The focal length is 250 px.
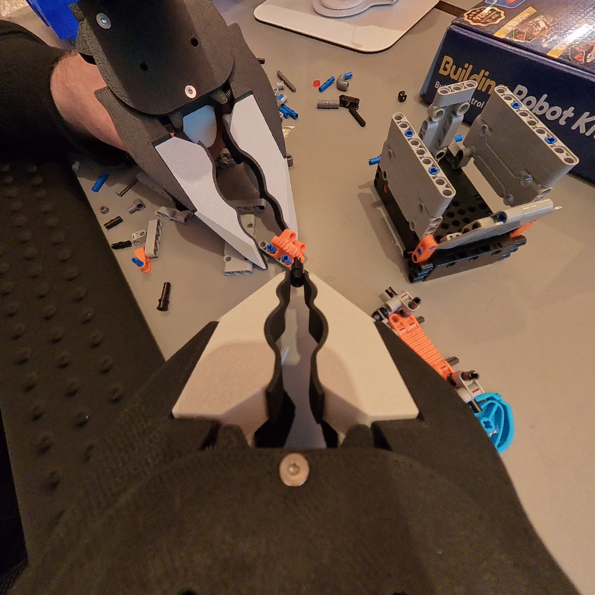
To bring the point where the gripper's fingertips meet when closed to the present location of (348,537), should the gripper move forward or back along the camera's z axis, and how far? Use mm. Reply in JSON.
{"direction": "back", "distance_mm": 111}

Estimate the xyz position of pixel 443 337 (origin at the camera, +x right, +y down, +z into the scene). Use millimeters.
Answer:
(100, 28, 171)

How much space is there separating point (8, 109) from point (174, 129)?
6.99 inches

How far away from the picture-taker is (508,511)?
47 mm

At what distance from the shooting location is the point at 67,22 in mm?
332

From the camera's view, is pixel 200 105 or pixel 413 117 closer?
pixel 200 105

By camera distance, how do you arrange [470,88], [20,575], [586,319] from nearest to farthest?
1. [470,88]
2. [586,319]
3. [20,575]

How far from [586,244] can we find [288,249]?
0.224 metres

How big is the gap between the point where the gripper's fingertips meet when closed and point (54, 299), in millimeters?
188

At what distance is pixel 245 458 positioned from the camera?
0.051 metres

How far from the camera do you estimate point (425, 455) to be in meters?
0.056

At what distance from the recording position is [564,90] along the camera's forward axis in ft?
0.602

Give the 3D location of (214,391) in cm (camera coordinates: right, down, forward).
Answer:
(-2.3, 2.6, 6.8)

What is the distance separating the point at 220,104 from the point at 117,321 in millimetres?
161

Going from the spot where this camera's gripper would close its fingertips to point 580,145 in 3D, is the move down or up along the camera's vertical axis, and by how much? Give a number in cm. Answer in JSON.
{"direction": "up", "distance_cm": 10.4}

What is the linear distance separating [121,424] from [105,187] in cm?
29.1

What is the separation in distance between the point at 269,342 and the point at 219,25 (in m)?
0.176

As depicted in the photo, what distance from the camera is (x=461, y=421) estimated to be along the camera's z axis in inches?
2.46

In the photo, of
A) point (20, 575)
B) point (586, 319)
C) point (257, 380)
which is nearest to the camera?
point (257, 380)

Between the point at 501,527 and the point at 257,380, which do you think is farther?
the point at 257,380

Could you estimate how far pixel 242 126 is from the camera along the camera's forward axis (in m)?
0.158

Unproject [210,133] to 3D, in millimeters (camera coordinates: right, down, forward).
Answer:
(-61, -115, 175)

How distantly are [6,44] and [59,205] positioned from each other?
113mm

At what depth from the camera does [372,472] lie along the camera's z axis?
0.049m

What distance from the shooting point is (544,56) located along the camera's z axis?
7.24 inches

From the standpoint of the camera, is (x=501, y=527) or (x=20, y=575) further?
(x=20, y=575)

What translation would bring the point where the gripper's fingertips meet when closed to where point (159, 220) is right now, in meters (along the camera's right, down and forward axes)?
(-0.129, -0.057, 0.079)
